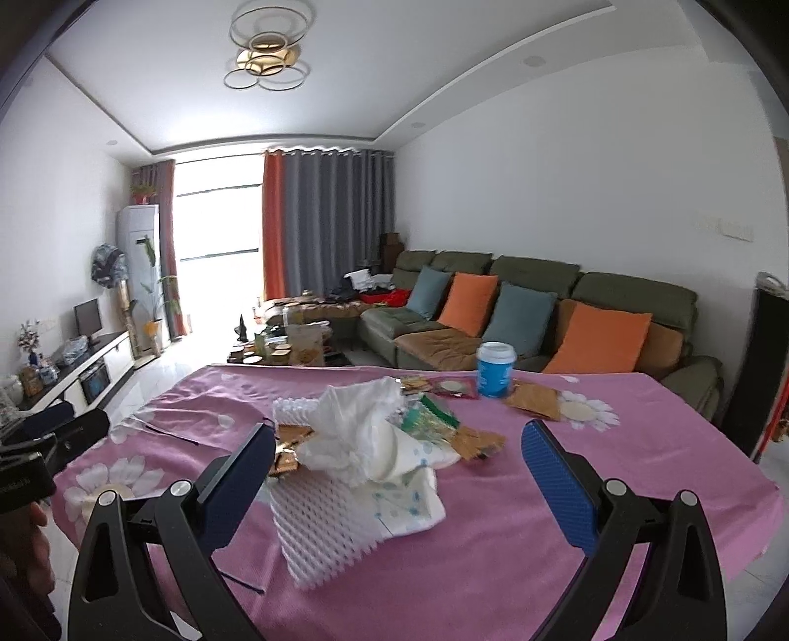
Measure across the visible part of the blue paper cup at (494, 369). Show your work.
Real size ~ 5.5 cm
Edges: (476, 366), (511, 373)
Apparent size = sqrt((511 - 476)**2 + (373 - 366)**2) = 36 px
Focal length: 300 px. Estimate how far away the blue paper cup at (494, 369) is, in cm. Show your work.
Distance from the camera = focal length * real size / apparent size = 300 * 5.5 / 36 = 45.8 cm
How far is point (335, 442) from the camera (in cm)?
25.1
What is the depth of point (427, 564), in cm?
18.7
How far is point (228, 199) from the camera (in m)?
3.216
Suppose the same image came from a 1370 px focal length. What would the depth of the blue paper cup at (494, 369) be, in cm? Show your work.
Distance from the camera = focal length * real size / apparent size = 1370 * 5.5 / 36 = 209.3 cm
